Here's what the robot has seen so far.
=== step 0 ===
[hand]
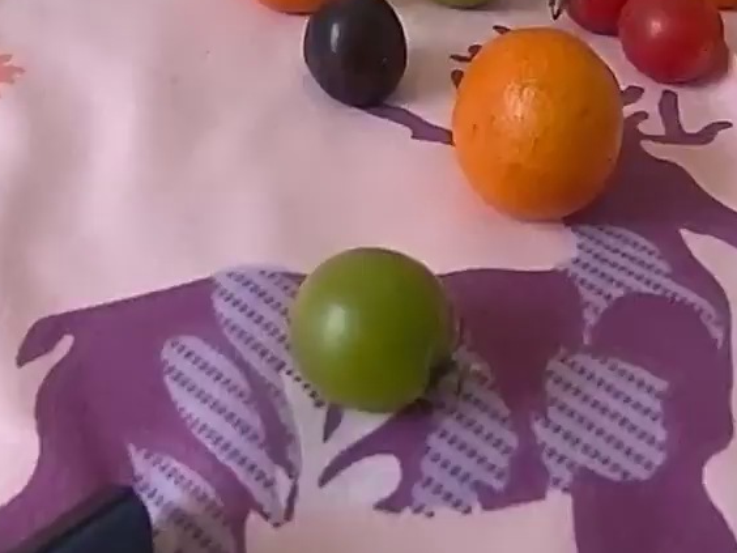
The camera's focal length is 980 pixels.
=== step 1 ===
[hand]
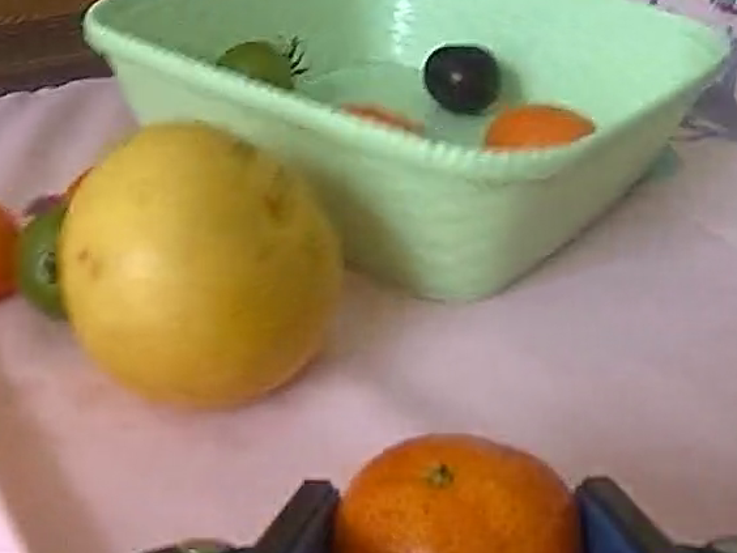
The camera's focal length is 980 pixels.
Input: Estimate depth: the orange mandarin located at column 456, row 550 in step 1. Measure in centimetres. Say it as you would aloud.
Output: twelve centimetres
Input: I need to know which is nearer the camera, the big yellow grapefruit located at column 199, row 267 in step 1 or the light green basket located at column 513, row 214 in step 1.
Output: the big yellow grapefruit
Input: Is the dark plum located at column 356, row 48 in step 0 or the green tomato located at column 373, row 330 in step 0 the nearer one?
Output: the green tomato
